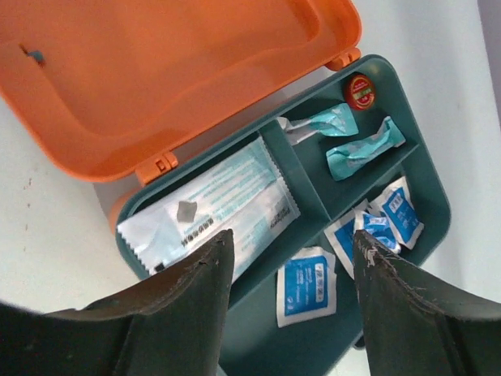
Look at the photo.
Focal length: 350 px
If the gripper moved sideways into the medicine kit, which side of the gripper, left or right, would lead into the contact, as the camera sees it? left
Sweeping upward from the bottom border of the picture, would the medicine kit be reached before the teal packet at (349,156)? no
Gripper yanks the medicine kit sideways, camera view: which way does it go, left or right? right
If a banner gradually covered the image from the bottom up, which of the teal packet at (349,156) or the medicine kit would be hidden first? the teal packet
